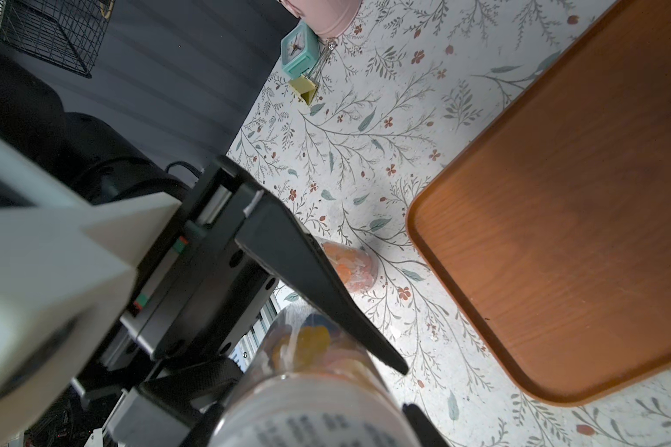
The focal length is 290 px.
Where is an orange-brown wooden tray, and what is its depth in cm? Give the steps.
Position in the image: (578, 230)
Opposite edges: (577, 41), (577, 404)
Size in pixels = 404 - 41 = 363 px
True size ~ 28.4 cm
Depth = focal length * true size / size in pixels = 290 * 28.4 / 363 = 22.7 cm
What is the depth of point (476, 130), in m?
0.309
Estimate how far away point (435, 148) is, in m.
0.338
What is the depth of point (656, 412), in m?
0.205
